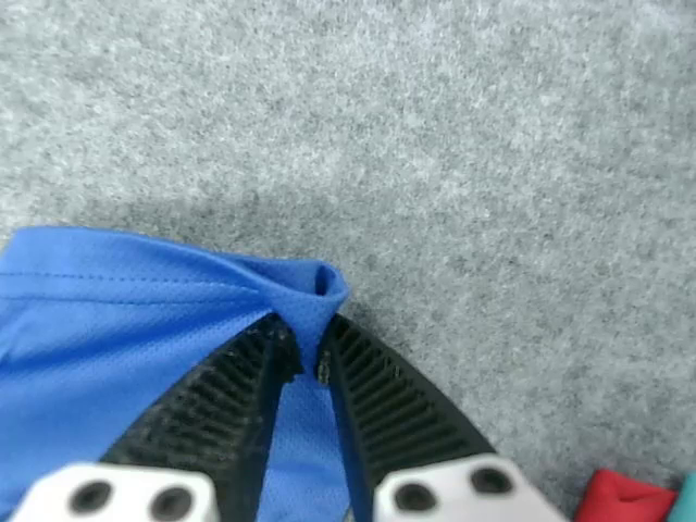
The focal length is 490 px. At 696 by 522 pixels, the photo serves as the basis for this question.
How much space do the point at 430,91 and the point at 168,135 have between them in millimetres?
73

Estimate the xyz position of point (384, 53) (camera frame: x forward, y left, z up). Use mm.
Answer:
(136, -12, 55)

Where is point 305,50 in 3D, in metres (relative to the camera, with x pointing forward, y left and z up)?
(0.135, 0.010, 0.055)

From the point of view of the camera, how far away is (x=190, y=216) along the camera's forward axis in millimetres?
139

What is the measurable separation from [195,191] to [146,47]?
0.041 m

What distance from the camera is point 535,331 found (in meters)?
0.143

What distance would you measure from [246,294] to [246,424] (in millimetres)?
48

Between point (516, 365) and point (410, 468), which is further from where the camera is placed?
point (516, 365)

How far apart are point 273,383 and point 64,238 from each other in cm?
7.0

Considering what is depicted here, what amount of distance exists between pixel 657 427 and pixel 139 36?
0.185 meters

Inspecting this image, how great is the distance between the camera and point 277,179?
0.139 meters

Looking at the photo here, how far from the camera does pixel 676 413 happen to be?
146mm

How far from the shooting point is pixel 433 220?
0.460 ft

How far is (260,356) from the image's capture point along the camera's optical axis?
113 millimetres

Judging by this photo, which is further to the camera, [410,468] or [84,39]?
[84,39]

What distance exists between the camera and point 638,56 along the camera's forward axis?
13.6 centimetres

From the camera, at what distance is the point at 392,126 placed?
5.42 inches

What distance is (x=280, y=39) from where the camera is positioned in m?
0.135

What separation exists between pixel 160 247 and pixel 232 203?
0.023m

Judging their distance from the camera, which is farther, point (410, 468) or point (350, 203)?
point (350, 203)

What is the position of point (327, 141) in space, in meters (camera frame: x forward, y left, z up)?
(0.138, 0.004, 0.031)
